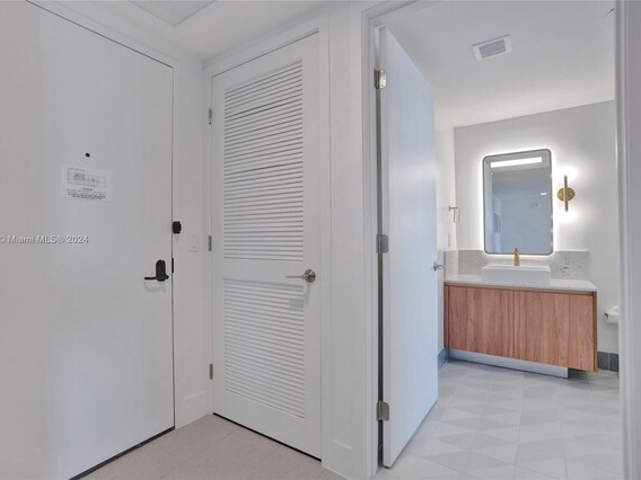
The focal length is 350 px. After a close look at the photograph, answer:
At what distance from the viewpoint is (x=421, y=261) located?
2.19 meters

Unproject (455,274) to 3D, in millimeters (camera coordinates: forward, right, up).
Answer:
(3712, 1406, -361)

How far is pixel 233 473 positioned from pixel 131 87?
2080 millimetres

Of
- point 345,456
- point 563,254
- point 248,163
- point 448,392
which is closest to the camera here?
point 345,456

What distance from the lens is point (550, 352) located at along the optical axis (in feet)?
9.58

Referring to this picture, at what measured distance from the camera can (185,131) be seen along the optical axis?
2148mm

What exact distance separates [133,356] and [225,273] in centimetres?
68

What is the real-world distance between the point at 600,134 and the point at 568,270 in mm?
1230

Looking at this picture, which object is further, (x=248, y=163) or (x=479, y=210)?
(x=479, y=210)

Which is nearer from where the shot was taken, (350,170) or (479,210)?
(350,170)

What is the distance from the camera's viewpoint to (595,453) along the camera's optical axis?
1.92m

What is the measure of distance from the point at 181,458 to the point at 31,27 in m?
2.18

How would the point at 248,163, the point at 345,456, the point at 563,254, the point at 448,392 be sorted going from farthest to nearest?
the point at 563,254, the point at 448,392, the point at 248,163, the point at 345,456

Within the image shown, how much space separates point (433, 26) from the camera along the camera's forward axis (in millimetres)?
1959

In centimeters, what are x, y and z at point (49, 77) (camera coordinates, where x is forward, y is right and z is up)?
(154, -125, 75)

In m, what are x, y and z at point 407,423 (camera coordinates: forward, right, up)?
(1.95, 0.48, -1.01)

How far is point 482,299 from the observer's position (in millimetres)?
3172

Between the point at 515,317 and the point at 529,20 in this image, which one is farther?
the point at 515,317

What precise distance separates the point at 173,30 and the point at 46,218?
122 cm

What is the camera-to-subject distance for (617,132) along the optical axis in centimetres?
109

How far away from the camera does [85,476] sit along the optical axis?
5.34 ft

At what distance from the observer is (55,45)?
1565 mm

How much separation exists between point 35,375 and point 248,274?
110cm
